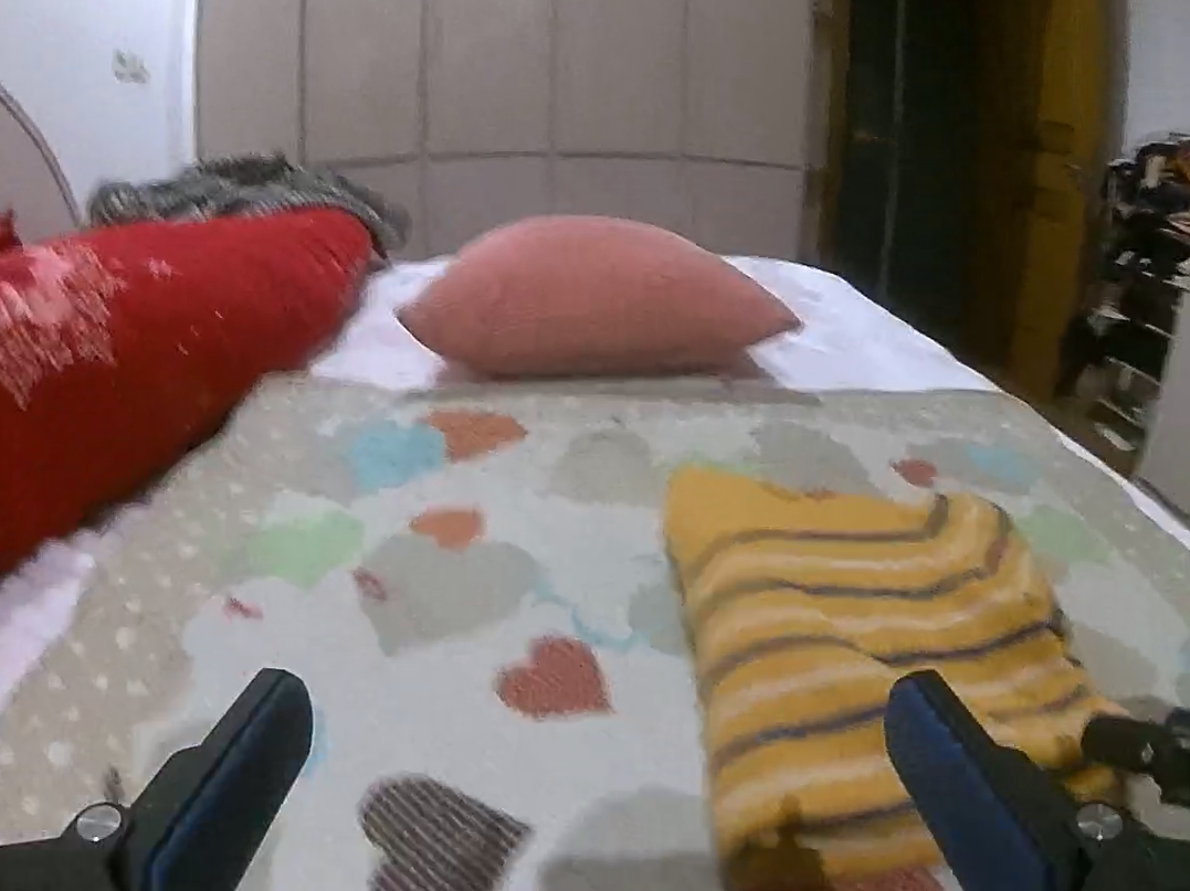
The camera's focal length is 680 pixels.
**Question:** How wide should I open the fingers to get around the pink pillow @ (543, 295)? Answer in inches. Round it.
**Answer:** 6 inches

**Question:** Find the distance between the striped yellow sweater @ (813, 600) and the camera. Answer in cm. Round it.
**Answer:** 32 centimetres

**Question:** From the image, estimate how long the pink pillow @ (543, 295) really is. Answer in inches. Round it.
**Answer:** 14 inches

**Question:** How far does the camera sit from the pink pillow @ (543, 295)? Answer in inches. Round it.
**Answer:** 25 inches

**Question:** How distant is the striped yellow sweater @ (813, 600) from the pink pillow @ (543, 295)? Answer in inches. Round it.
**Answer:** 17 inches

